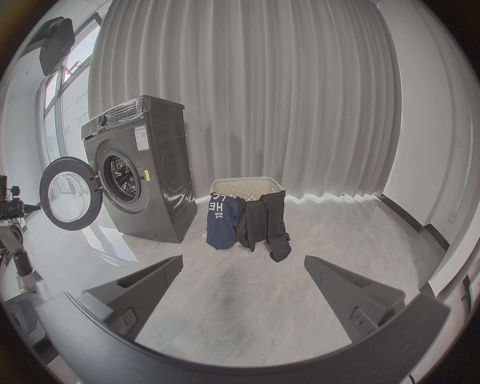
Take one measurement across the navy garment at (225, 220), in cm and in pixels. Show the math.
Real size ≈ 14.0 cm
Endpoints: (207, 220), (236, 221)
Apparent size = sqrt((236 - 207)^2 + (221 - 220)^2) = 29 px
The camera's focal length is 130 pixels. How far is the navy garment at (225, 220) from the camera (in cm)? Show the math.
Distance from the camera = focal length * real size / apparent size = 130 * 14.0 / 29 = 62.8 cm
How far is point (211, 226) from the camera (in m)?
0.604
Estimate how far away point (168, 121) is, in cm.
59.0
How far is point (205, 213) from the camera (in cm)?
107.8
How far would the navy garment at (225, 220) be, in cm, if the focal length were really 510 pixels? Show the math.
Distance from the camera = focal length * real size / apparent size = 510 * 14.0 / 29 = 246.2 cm
